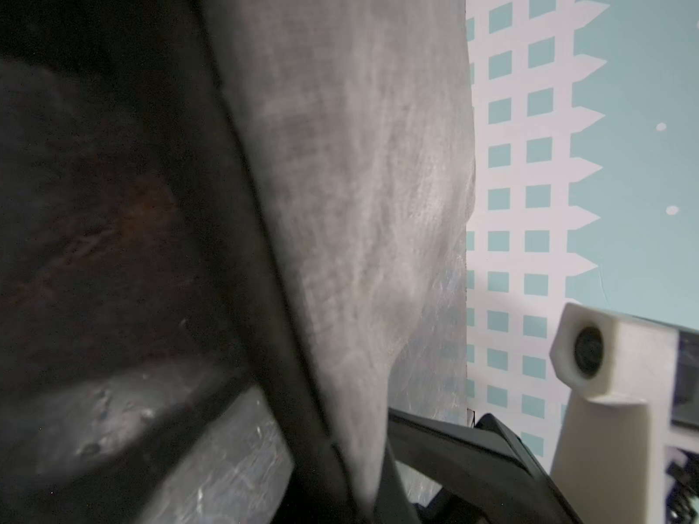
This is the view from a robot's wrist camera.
Next, the distance between the spot at pixel (98,279) and the spot at pixel (88,81). In centimetres, please. Digits only.
4.2
Give the depth of the spot at pixel (23,124) relative to the camera. In centimetres, please. Digits only.
5.5
27 cm — is the spot at pixel (619,22) closer than that to the camera? Yes or no?
No
Along the viewing direction, how far away is the spot at pixel (468,464)? In centimetres, please. Digits only.
12.5
How far is the spot at pixel (468,464) away from the spot at pixel (23,124)? In centimetres, please. Digits only.
16.9
